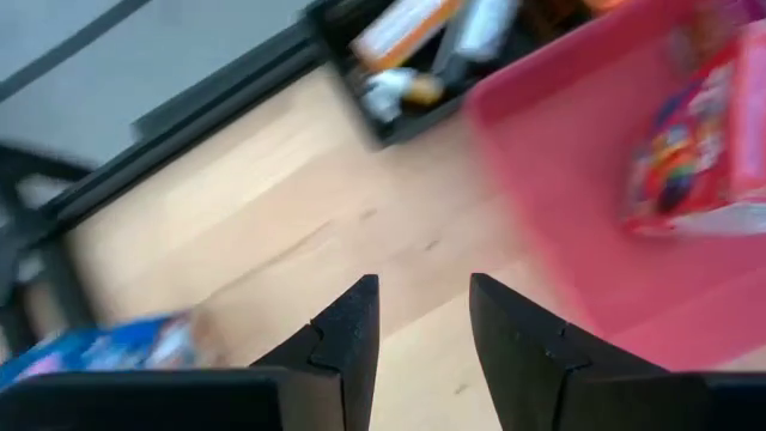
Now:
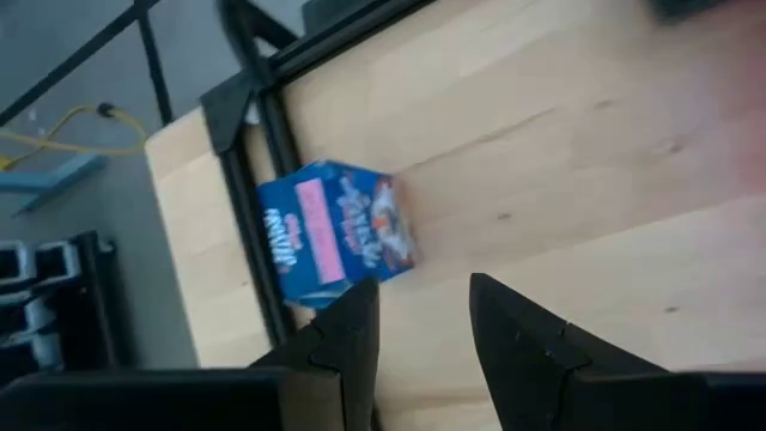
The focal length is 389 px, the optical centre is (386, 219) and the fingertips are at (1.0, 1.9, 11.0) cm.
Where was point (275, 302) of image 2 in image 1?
out of view
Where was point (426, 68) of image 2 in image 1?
[214, 197]
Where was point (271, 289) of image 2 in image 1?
out of view
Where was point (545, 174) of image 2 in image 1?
[332, 283]
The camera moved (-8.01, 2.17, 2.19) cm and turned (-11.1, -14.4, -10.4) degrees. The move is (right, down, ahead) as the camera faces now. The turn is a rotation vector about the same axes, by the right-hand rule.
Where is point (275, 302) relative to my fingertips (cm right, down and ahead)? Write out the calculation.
Match in image 1: out of view, so can't triangulate
Depth: about 34.2 cm
Right of the camera = (x - centre x) * depth / focal length = (275 - 386) * 34.2 / 389 = -9.8 cm
Down from the camera = (y - centre y) * depth / focal length = (302 - 219) * 34.2 / 389 = 7.3 cm
Offset = (right, down, depth) - fingertips = (-9.8, 7.3, 34.2) - (1.0, 1.9, 11.0) = (-10.8, 5.4, 23.2) cm
Between the fingers? no
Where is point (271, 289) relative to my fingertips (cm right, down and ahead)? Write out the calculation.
Match in image 1: out of view, so can't triangulate
Depth: about 34.3 cm
Right of the camera = (x - centre x) * depth / focal length = (271 - 386) * 34.3 / 389 = -10.1 cm
Down from the camera = (y - centre y) * depth / focal length = (289 - 219) * 34.3 / 389 = 6.2 cm
Offset = (right, down, depth) - fingertips = (-10.1, 6.2, 34.3) - (1.0, 1.9, 11.0) = (-11.1, 4.3, 23.3) cm
Between the fingers? no
